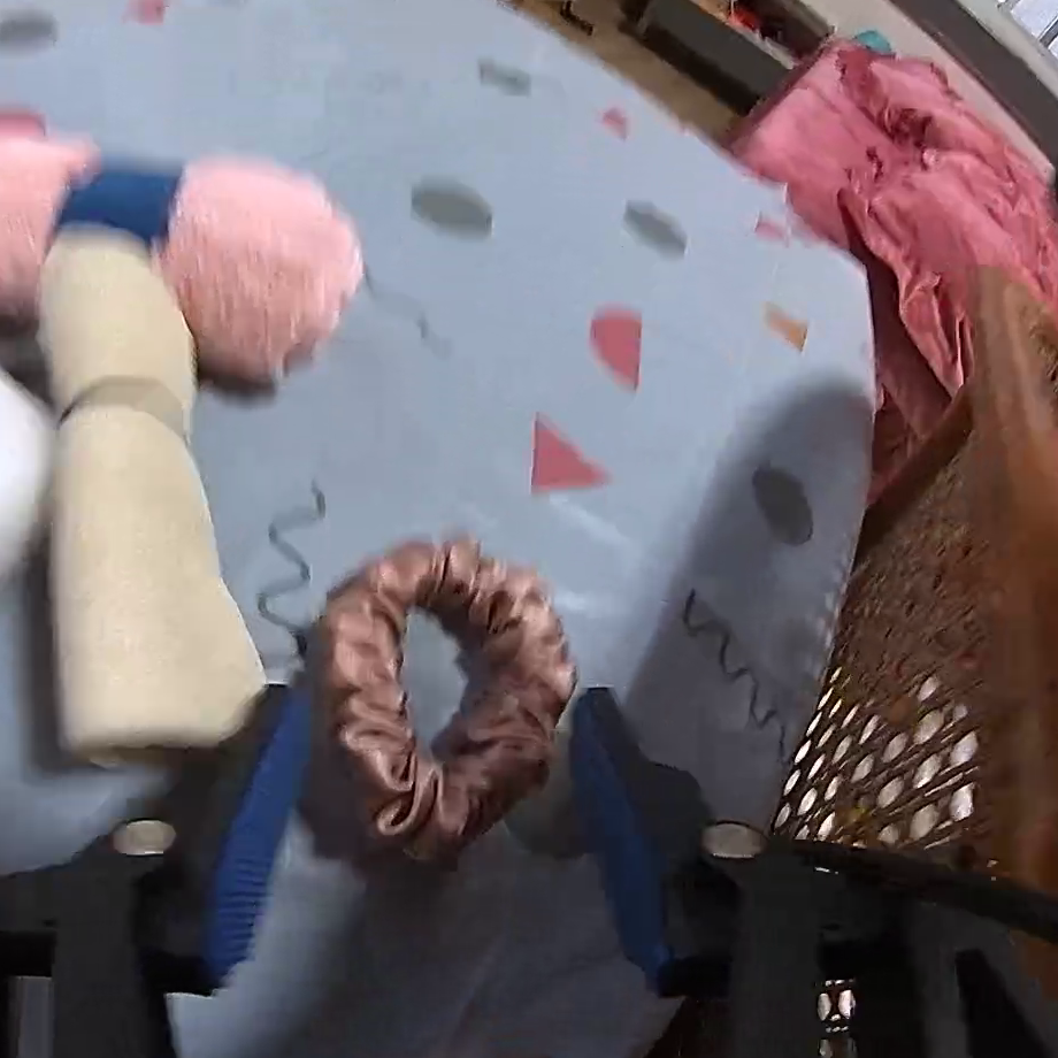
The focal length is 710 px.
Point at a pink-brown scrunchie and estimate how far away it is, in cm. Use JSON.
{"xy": [429, 805], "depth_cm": 12.7}
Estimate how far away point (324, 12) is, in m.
0.307
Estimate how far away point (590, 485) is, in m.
0.210
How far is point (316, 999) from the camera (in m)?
0.121
